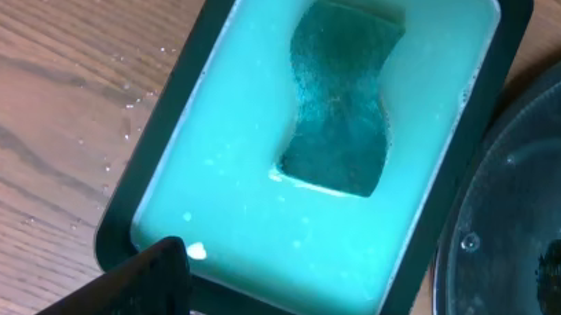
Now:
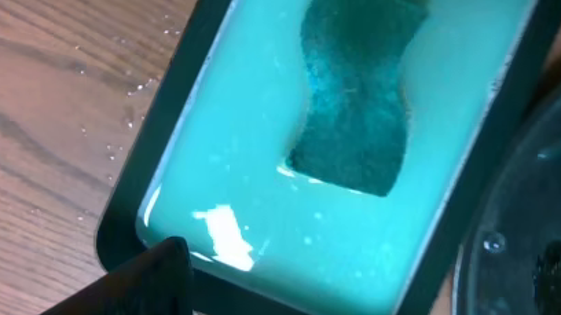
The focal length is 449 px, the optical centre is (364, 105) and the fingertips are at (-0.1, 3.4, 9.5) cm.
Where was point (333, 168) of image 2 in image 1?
[320, 171]
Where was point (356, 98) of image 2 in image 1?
[340, 106]
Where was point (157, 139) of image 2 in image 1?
[154, 147]
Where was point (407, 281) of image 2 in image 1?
[390, 280]
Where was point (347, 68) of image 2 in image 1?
[332, 79]
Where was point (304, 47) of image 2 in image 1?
[293, 61]
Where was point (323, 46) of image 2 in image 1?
[311, 60]
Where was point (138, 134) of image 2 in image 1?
[137, 142]
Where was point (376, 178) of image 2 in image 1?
[360, 179]
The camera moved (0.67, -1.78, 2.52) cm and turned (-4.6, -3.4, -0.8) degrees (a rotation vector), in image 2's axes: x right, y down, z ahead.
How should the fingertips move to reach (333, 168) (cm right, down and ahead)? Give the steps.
In image 1: (320, 171)
Lens distortion: small
With the camera's turn undone = (320, 171) rotated by (4.6, 3.4, 0.8) degrees = (346, 134)
Shift in y = 134 - 168 = -34 px
Pixels from centre = 134 - 105 = 29 px
Depth = (focal length * move down - pixels from centre * move ahead) / shift = (449 * (-1.78) - 29 * 2.52) / (-34) = (-799.22 - 73.08) / (-34) = -872.3 / (-34) = 25.7 cm
Right of the camera = (x - centre x) * depth / focal length = (333 - 364) * 25.7 / 449 = -1.8 cm
Down from the camera = (y - centre y) * depth / focal length = (168 - 105) * 25.7 / 449 = 3.6 cm
Offset = (right, down, depth) - fingertips = (-1.8, 3.6, 25.7) - (-0.1, 3.4, 9.5) = (-1.7, 0.2, 16.2) cm
Between the fingers? no
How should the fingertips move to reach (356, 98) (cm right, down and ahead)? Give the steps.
In image 1: (340, 106)
Lens distortion: small
With the camera's turn undone = (340, 106) rotated by (4.6, 3.4, 0.8) degrees = (367, 70)
Shift in y = 70 - 98 = -28 px
Pixels from centre = 70 - 105 = -35 px
Depth = (focal length * move down - pixels from centre * move ahead) / shift = (449 * (-1.78) - (-35) * 2.52) / (-28) = (-799.22 - (-88.2)) / (-28) = -711.02 / (-28) = 25.4 cm
Right of the camera = (x - centre x) * depth / focal length = (356 - 364) * 25.4 / 449 = -0.5 cm
Down from the camera = (y - centre y) * depth / focal length = (98 - 105) * 25.4 / 449 = -0.4 cm
Offset = (right, down, depth) - fingertips = (-0.5, -0.4, 25.4) - (-0.1, 3.4, 9.5) = (-0.4, -3.8, 15.9) cm
Between the fingers? no
